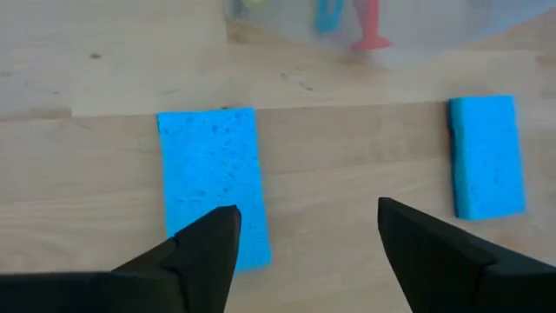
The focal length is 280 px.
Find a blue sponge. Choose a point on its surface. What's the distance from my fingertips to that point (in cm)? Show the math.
Where the fingertips would meet: at (306, 208), depth ≈ 11.0 cm
Blue sponge: at (489, 194), depth ≈ 23.6 cm
Ahead = object depth - fingertip depth = 23.6 - 11.0 = 12.6 cm
Right of the fingertips ≈ 16.7 cm
Down from the fingertips ≈ 1.1 cm
Total distance = √(ahead² + right² + down²) = √(12.6² + 16.7² + 1.1²) = 20.9 cm
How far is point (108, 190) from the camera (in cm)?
17.5
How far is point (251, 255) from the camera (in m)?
0.180
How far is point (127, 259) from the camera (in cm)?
17.7
